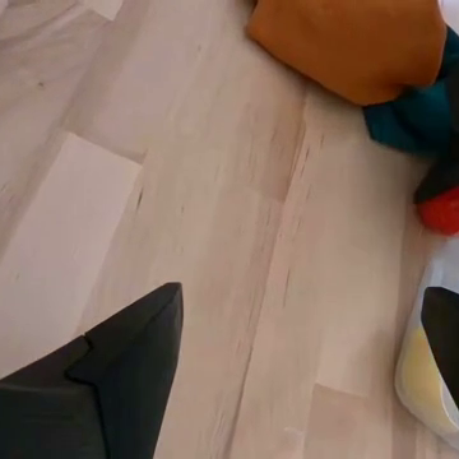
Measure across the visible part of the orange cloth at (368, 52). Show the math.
True span ≈ 12.2 cm
Endpoints: (269, 52), (441, 52)
Span in the image = 441 − 269 = 172 px
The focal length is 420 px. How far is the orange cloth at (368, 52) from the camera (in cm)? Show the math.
Distance = focal length × true span / span in the image = 420 × 12.2 / 172 = 29.8 cm
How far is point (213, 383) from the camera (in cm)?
22.0
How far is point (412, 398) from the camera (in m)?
0.265
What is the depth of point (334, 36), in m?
0.290
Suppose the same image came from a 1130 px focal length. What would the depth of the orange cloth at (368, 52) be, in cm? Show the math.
Distance = focal length × true span / span in the image = 1130 × 12.2 / 172 = 80.2 cm
